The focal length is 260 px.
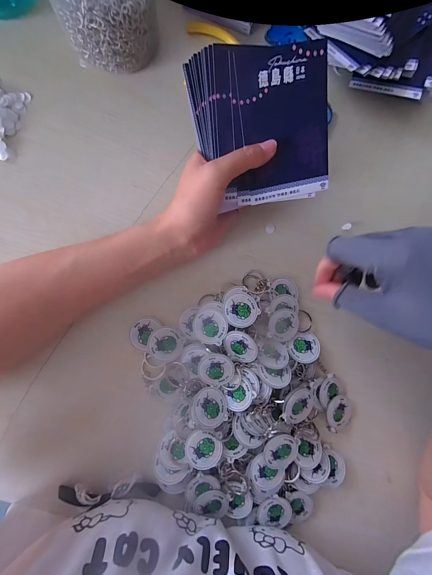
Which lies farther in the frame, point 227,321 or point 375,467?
point 375,467

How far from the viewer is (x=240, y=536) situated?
21.6 centimetres

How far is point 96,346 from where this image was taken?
0.803 ft

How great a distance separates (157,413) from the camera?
24.3 centimetres

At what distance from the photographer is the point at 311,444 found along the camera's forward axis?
0.251m

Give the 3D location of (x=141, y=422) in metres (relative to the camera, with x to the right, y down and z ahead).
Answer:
(-0.070, 0.129, 0.242)

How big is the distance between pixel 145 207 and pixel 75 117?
11.1cm

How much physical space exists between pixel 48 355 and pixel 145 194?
179mm

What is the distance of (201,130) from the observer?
0.201 meters

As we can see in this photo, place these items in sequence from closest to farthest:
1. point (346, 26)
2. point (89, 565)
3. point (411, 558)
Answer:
point (89, 565), point (411, 558), point (346, 26)

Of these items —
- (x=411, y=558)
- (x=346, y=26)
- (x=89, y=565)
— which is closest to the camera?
(x=89, y=565)

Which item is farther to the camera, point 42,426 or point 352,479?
point 352,479

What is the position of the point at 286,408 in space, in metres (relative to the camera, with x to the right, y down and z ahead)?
(0.065, 0.111, 0.234)

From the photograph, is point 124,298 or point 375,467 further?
point 375,467

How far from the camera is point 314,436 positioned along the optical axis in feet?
0.820

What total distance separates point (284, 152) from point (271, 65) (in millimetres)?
60

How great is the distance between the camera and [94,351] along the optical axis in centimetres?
24.5

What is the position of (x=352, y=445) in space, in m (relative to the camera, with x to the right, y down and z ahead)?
(0.146, 0.170, 0.273)

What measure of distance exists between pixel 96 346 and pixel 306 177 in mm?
251

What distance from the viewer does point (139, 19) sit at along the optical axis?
0.214 metres

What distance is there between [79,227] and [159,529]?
0.857ft

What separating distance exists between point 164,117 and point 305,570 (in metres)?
0.409

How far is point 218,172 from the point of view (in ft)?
0.635
